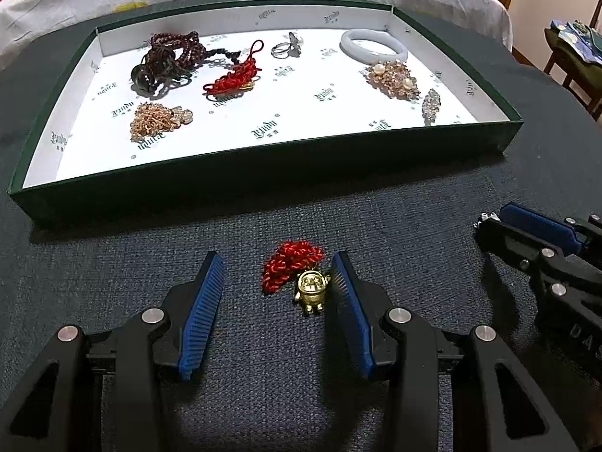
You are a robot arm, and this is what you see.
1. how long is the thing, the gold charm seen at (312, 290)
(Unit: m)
0.019 meters.
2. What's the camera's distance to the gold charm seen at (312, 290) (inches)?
4.6 inches.
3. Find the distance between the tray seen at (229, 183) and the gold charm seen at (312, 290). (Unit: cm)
6.1 centimeters.
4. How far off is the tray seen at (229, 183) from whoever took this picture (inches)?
5.3 inches.
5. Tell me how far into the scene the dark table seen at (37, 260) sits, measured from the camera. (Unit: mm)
117 millimeters.
